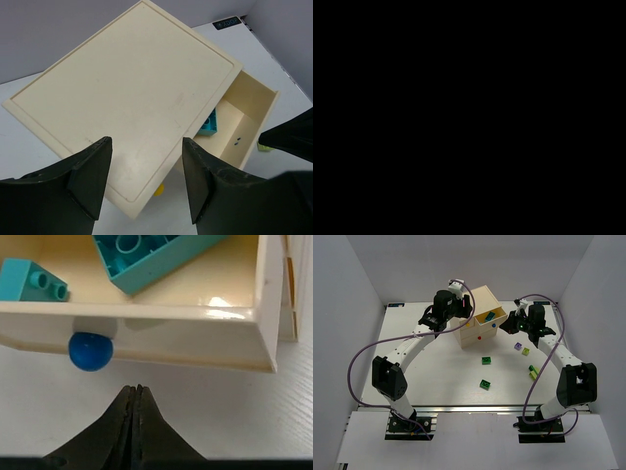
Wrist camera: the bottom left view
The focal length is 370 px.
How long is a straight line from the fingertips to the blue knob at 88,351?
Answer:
My estimate: 1.1 in.
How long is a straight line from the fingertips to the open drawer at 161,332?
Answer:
My estimate: 1.4 in.
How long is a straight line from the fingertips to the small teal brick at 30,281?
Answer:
My estimate: 3.4 in.
